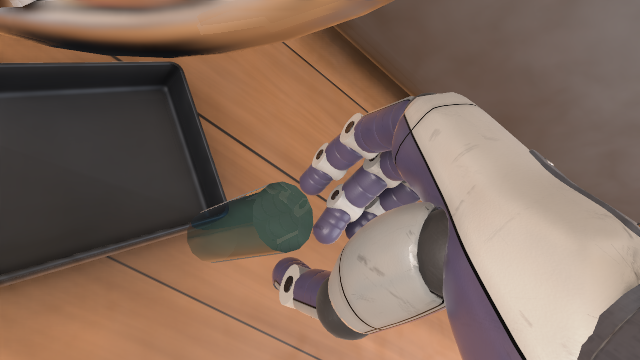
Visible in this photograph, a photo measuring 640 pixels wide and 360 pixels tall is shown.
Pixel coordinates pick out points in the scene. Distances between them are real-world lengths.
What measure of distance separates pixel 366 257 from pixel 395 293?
1.2 centimetres

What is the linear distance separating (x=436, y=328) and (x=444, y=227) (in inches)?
14.14

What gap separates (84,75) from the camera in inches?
10.40

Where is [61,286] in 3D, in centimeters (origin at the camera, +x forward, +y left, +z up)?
(24.1, 15.6, -6.4)

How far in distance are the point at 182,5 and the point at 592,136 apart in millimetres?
443

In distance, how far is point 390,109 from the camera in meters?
0.154

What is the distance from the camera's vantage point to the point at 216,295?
29.3 cm

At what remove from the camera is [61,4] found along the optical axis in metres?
0.196

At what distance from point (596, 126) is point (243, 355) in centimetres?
41.5

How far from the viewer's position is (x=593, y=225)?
0.074 metres

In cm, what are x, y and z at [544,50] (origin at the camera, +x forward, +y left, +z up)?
(37.5, -21.0, 12.1)

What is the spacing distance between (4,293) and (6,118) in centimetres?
10.6

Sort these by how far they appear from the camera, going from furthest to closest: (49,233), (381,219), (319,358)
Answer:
(319,358), (49,233), (381,219)

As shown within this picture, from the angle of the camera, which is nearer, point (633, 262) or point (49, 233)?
point (633, 262)

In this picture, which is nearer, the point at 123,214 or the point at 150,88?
the point at 123,214

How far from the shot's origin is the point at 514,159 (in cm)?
9.7

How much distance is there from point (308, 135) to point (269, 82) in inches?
2.46

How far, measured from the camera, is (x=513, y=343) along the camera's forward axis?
0.069m

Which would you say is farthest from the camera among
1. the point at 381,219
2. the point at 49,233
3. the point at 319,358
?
the point at 319,358

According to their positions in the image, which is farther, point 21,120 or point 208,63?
point 208,63

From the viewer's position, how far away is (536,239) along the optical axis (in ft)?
0.244

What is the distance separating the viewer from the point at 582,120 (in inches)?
16.66

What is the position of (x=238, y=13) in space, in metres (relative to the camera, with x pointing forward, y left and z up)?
(0.158, 0.032, 0.065)
